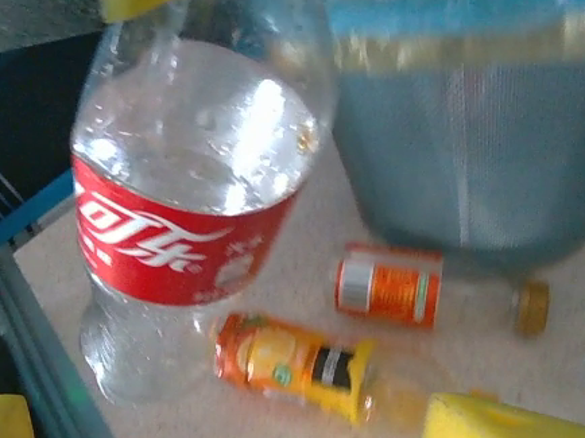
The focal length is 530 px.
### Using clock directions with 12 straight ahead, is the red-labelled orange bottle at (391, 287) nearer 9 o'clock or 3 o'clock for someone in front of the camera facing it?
9 o'clock

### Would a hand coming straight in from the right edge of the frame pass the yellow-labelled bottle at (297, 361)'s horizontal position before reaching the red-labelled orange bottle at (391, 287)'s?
no

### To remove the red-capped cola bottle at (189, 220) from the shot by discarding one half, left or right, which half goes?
left

